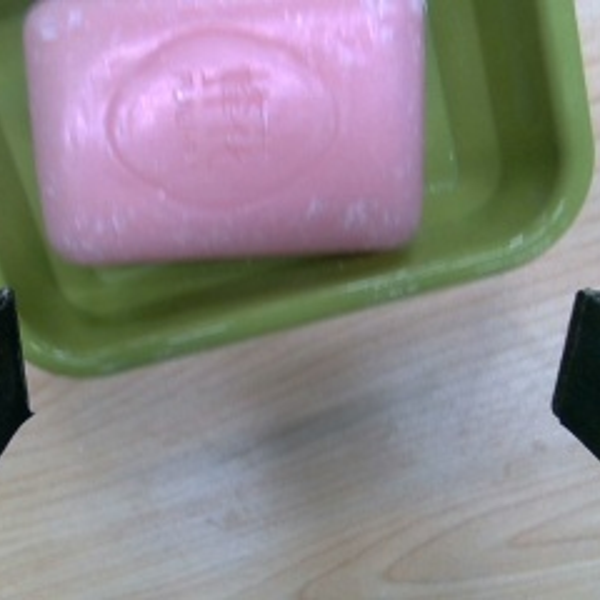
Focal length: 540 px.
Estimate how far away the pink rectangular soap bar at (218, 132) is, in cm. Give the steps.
Physical span ≈ 7.4 cm
Edge pixels: (33, 132), (421, 132)
Span in the image = 421 − 33 = 388 px
Depth = focal length × physical span / span in the image = 540 × 7.4 / 388 = 10.3 cm
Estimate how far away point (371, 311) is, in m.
0.150
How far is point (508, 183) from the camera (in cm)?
11.7
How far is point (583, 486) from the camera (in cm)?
15.9
